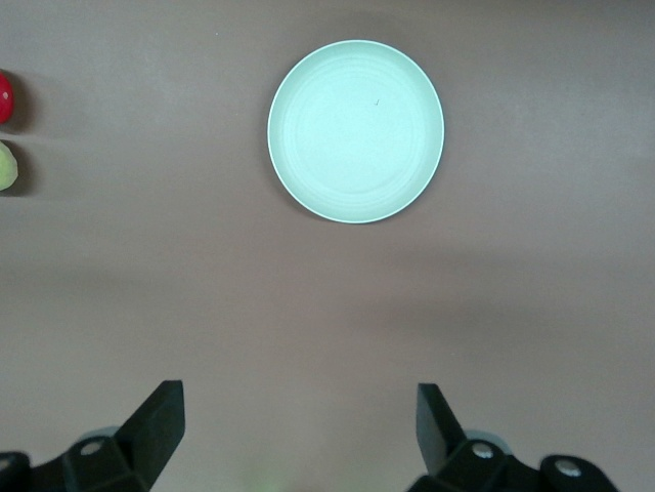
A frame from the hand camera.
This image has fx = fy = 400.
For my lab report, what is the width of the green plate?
about 22.6 cm
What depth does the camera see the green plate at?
about 51.8 cm
